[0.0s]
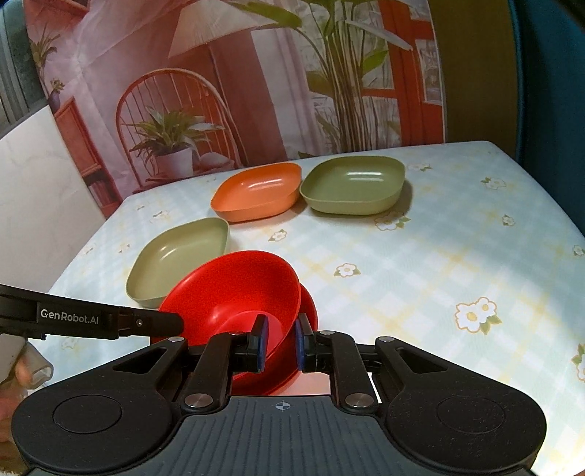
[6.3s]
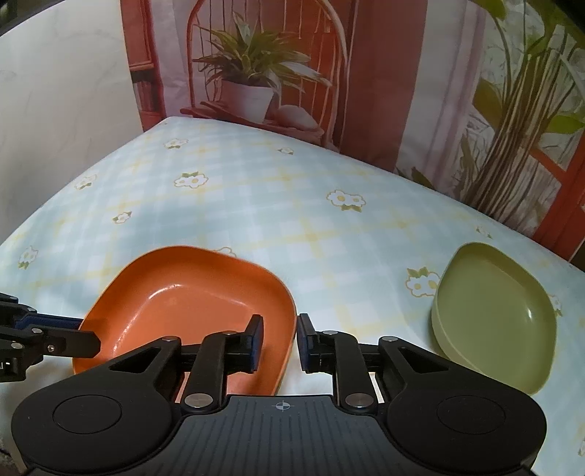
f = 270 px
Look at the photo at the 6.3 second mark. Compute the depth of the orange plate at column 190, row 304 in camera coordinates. About 19.7 cm.
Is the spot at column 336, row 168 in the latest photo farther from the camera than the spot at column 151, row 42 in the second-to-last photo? No.
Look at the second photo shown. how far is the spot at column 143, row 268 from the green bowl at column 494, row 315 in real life About 32.1 cm.
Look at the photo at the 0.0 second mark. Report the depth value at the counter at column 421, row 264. About 25.7 cm.
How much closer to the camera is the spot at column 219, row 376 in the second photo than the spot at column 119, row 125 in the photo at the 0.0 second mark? 61.8 cm.
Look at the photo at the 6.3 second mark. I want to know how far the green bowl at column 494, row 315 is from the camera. About 20.5 cm.
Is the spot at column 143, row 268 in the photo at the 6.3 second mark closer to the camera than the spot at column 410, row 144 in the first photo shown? Yes.
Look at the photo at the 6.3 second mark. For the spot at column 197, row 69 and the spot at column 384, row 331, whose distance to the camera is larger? The spot at column 197, row 69.
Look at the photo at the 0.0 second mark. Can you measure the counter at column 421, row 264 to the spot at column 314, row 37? About 50.3 cm.
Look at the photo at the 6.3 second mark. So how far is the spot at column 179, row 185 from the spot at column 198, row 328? About 23.1 cm.
